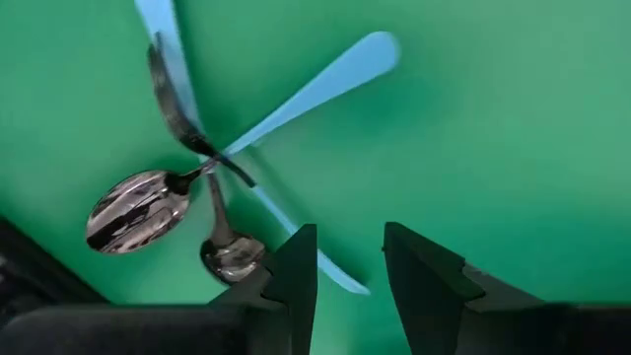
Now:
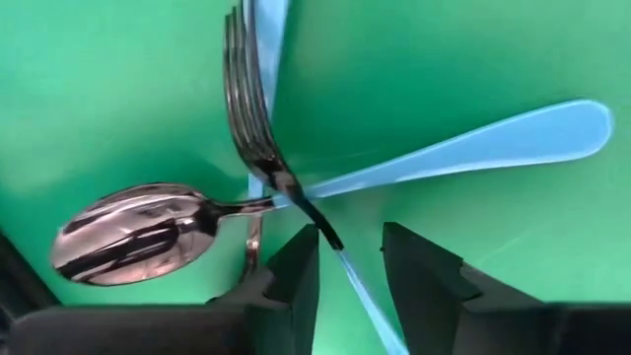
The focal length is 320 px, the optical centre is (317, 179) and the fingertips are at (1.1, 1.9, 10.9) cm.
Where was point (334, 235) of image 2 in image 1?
[249, 178]
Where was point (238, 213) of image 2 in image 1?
[199, 175]
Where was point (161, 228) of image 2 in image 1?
[152, 197]
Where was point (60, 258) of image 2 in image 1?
[93, 232]
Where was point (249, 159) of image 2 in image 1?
[178, 137]
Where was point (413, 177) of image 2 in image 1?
[294, 117]
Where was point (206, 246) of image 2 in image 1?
[186, 204]
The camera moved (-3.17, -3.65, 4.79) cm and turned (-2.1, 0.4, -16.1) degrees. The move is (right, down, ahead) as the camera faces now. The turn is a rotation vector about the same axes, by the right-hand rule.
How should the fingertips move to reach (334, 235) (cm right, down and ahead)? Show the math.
In image 1: (249, 178)
Lens distortion: small
Corrected for the turn = (249, 178) rotated by (2.1, -0.4, 16.1) degrees = (251, 147)
Parallax in y = 147 - 235 = -88 px
Pixels from centre = 147 - 179 = -32 px
Depth = (focal length · move down - pixels from centre · move ahead) / parallax = (320 · (-3.65) - (-32) · 4.79) / (-88) = (-1168 - (-153.28)) / (-88) = -1014.72 / (-88) = 11.5 cm
Right of the camera = (x - centre x) · depth / focal length = (334 - 317) · 11.5 / 320 = 0.6 cm
Down from the camera = (y - centre y) · depth / focal length = (235 - 179) · 11.5 / 320 = 2.0 cm
From the fingertips = (right, down, depth) - fingertips = (0.6, 2.0, 11.5) - (1.1, 1.9, 10.9) = (-0.5, 0.1, 0.6) cm
Between the fingers? maybe
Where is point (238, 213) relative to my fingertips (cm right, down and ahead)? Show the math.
In image 1: (199, 175)
Lens distortion: small
Corrected for the turn = (199, 175) rotated by (2.1, -0.4, 16.1) degrees = (204, 130)
Parallax in y = 130 - 213 = -83 px
Pixels from centre = 130 - 179 = -49 px
Depth = (focal length · move down - pixels from centre · move ahead) / parallax = (320 · (-3.65) - (-49) · 4.79) / (-83) = (-1168 - (-234.71)) / (-83) = -933.29 / (-83) = 11.2 cm
Right of the camera = (x - centre x) · depth / focal length = (238 - 317) · 11.2 / 320 = -2.8 cm
Down from the camera = (y - centre y) · depth / focal length = (213 - 179) · 11.2 / 320 = 1.2 cm
From the fingertips = (right, down, depth) - fingertips = (-2.8, 1.2, 11.2) - (1.1, 1.9, 10.9) = (-3.9, -0.7, 0.3) cm
Between the fingers? maybe
